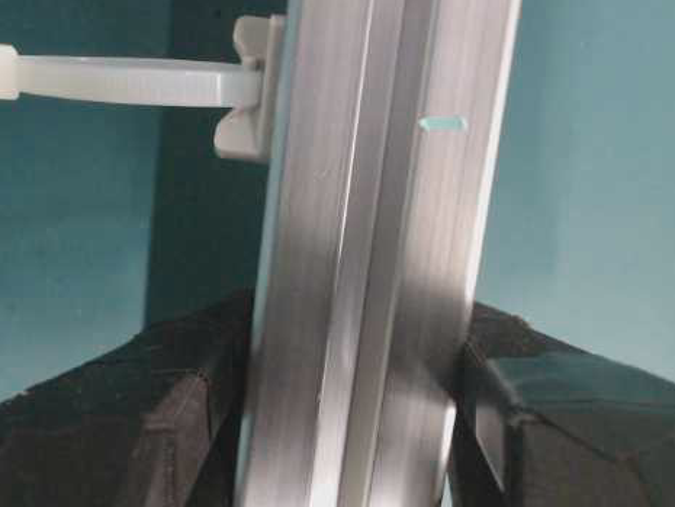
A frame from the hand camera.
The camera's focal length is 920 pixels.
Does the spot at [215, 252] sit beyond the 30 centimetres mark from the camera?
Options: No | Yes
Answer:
No
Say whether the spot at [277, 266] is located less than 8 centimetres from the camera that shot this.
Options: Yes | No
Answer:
No
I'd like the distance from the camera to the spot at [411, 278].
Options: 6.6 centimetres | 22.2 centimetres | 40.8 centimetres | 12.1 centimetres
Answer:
12.1 centimetres
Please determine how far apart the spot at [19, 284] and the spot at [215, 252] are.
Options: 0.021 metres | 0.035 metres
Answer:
0.035 metres
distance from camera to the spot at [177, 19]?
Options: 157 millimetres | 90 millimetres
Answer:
157 millimetres
